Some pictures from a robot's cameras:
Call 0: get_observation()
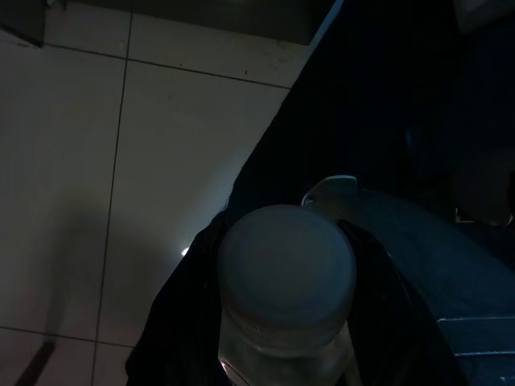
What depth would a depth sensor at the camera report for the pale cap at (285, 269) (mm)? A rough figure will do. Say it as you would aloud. eighty-one millimetres
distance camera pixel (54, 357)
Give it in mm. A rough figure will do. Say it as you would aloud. seven hundred eighty-one millimetres
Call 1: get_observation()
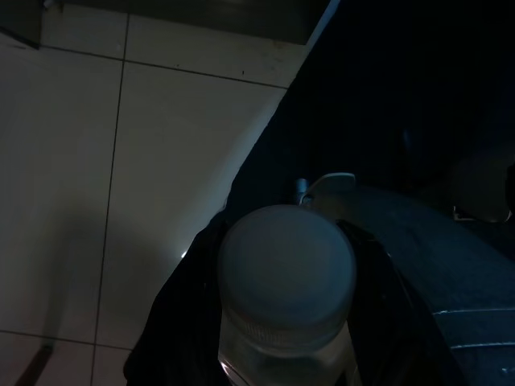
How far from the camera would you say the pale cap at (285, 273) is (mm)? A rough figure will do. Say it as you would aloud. seventy-seven millimetres
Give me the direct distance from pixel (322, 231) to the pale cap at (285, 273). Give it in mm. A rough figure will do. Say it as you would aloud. fourteen millimetres
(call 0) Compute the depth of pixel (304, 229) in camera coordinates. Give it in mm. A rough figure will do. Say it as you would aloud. eighty-eight millimetres
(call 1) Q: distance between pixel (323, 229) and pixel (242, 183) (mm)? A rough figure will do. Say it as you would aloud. five hundred eighty-six millimetres
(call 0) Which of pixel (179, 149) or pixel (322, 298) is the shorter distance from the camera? pixel (322, 298)
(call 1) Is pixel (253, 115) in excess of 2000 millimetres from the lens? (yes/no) no
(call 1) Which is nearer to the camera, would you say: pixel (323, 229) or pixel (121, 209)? pixel (323, 229)
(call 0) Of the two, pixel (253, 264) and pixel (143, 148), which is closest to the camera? pixel (253, 264)
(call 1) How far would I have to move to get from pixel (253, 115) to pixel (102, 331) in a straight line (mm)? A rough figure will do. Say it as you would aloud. six hundred six millimetres
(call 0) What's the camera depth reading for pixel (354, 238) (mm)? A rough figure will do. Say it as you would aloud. ninety-one millimetres
